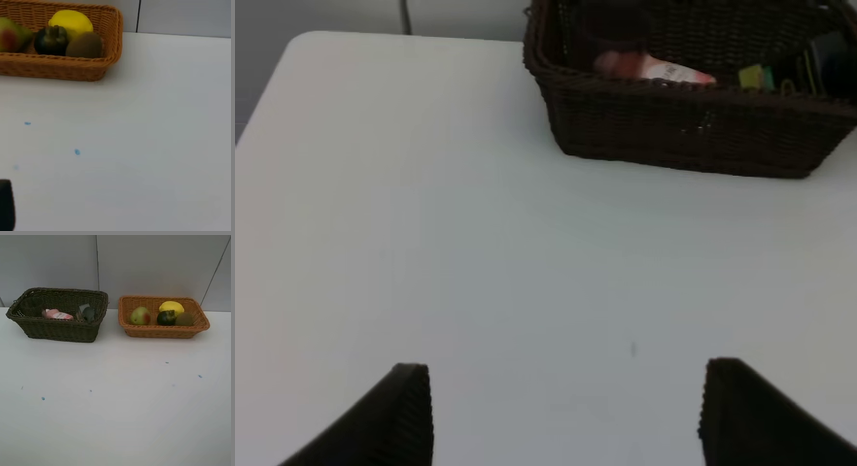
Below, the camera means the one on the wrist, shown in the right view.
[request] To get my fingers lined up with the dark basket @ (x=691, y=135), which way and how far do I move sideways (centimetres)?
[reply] right by 12 cm
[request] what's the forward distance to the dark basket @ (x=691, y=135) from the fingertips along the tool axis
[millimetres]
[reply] 391 mm
